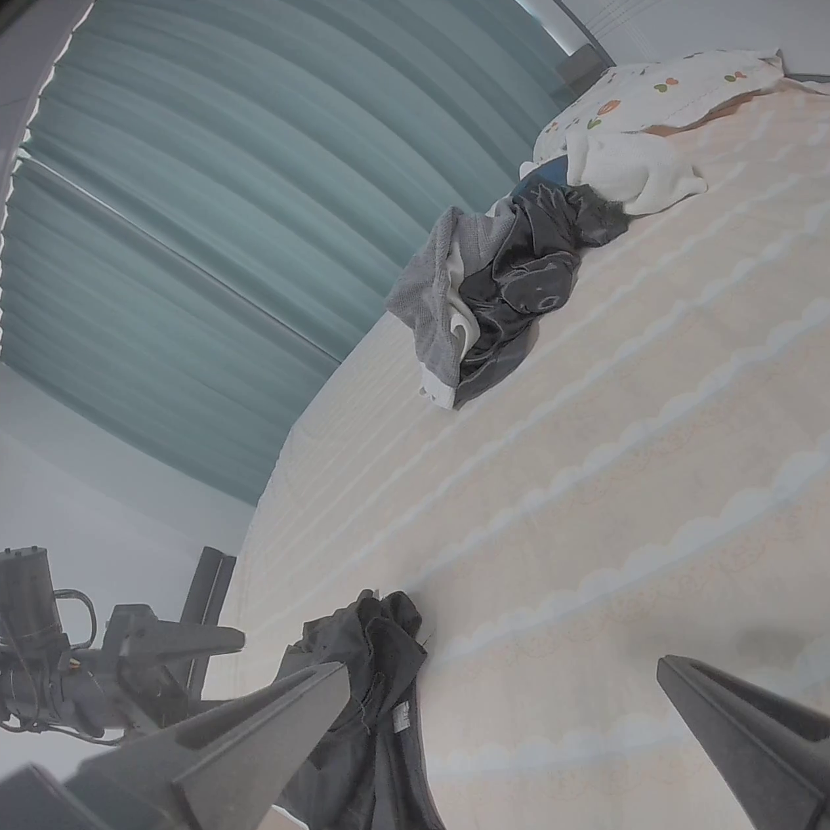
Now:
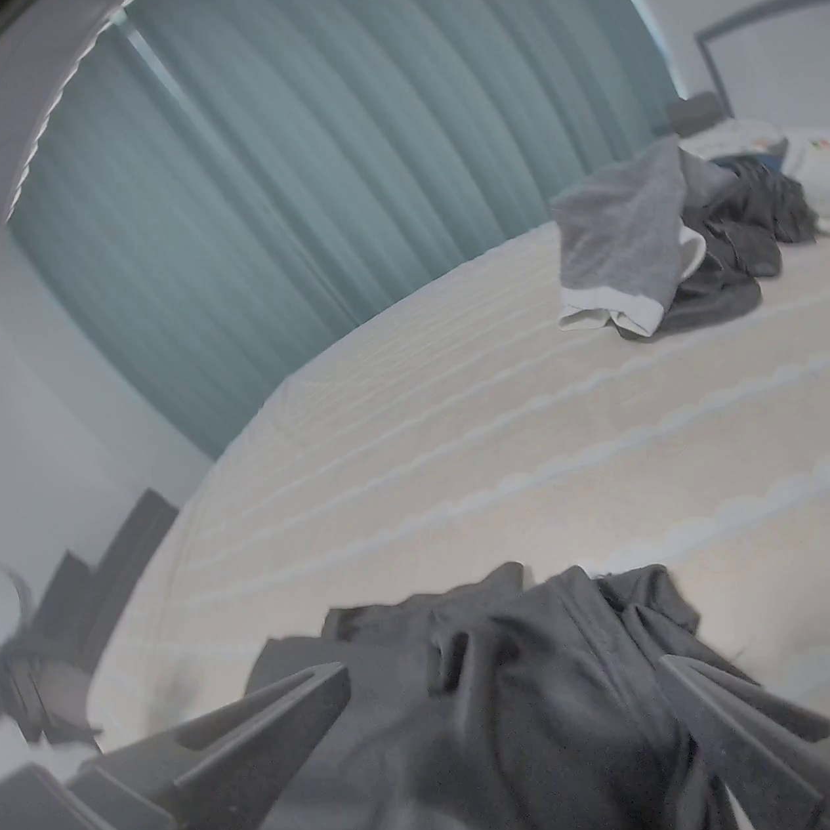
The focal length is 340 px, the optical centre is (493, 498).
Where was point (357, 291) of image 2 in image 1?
[330, 332]
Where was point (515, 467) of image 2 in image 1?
[381, 526]
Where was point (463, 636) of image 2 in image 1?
[339, 629]
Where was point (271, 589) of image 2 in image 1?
[290, 614]
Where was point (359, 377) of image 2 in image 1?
[330, 437]
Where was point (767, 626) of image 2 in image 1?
[441, 623]
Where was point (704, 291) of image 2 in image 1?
[486, 356]
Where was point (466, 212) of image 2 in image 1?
[400, 235]
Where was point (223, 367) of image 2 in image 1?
[238, 426]
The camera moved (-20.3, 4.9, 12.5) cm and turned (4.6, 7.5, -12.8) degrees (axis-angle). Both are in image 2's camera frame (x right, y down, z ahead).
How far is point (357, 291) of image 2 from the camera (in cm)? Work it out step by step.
Match in image 1: (330, 332)
Lens distortion: too large to triangulate
Estimated depth ≈ 134.7 cm
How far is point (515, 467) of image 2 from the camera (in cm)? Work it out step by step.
Match in image 1: (381, 526)
Lens distortion: small
Without the rotation = (381, 526) rotated by (-4.6, -7.5, 12.8) degrees = (322, 523)
Disparity in x = 322 - 515 = -193 px
Pixels from centre = 322 - 493 = -171 px
Depth = (focal length · move right - pixels from centre · move ahead) / disparity = (340 · (-20.3) - (-171) · 12.5) / (-193) = (-6902 - (-2137.5)) / (-193) = -4764.5 / (-193) = 24.7 cm
